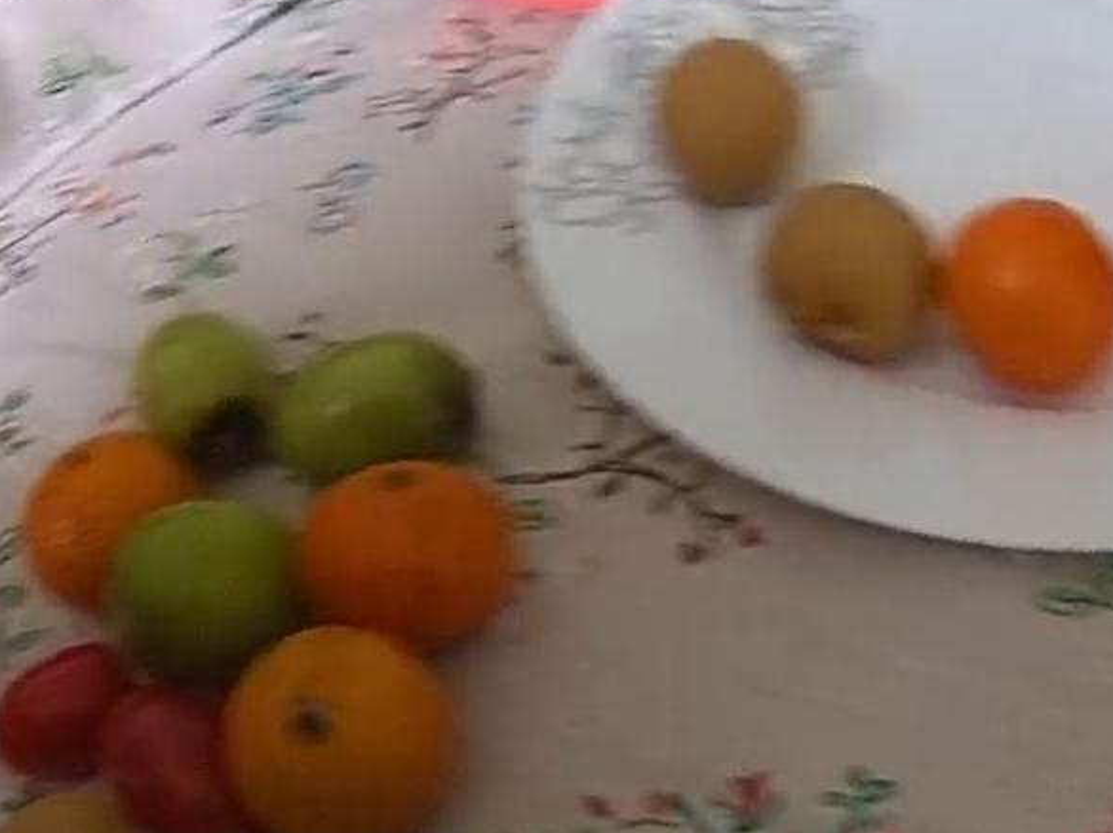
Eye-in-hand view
[request] Sweeping the gripper from the image's right edge toward its left edge, which object does it meet first, the kiwi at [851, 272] or the orange fruit at [343, 717]?
[reply] The kiwi
[request] If the robot must leave behind whichever item appears nearer the top of the photo, which of the kiwi or the orange fruit at [343, 717] does it take?
[reply] The orange fruit
[request] Between the orange fruit at [343, 717] and the kiwi, which would min() with key set to pixel x return, the orange fruit at [343, 717] or the kiwi?
[reply] The orange fruit
[request] Reading the image line by line, starting at the top like a page of text, which of the orange fruit at [343, 717] or the kiwi comes later?
[reply] The orange fruit
